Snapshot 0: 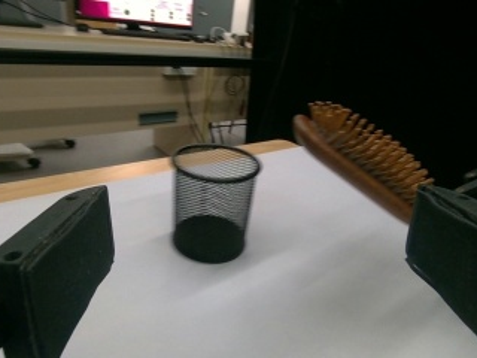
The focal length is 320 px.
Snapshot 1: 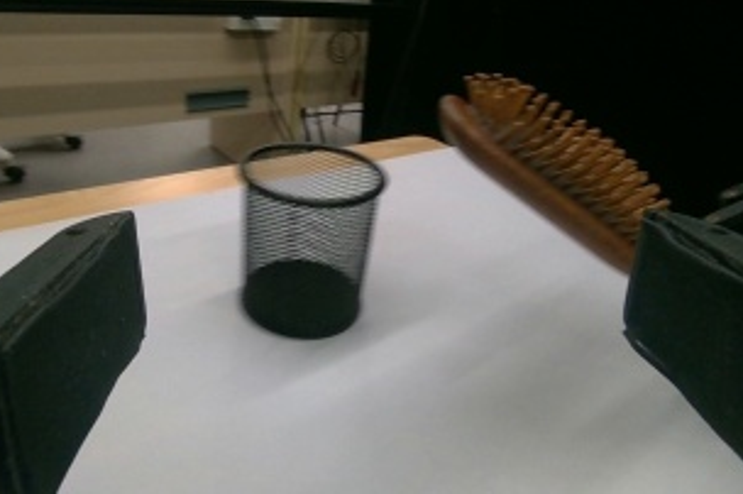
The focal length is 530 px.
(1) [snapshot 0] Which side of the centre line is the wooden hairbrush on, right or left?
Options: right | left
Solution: right
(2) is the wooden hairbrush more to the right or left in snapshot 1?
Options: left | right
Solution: right
